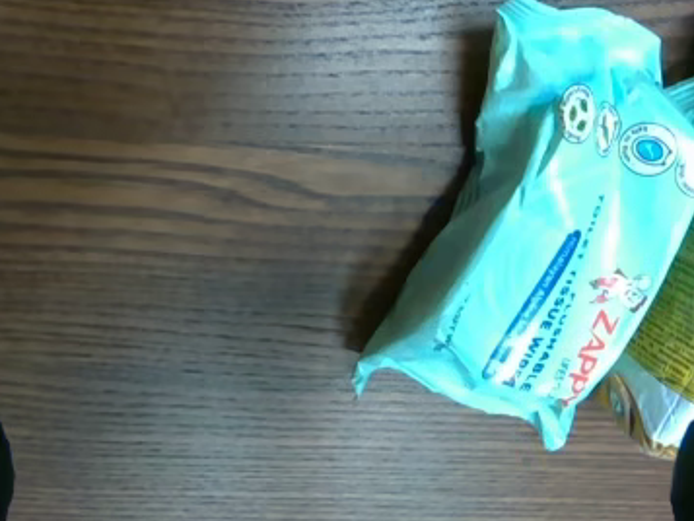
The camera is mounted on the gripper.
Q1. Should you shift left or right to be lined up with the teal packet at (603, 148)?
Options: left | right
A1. right

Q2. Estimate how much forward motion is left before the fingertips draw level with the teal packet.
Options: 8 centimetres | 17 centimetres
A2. 8 centimetres

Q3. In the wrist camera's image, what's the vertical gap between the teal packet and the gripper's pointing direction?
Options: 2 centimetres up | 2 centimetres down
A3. 2 centimetres up

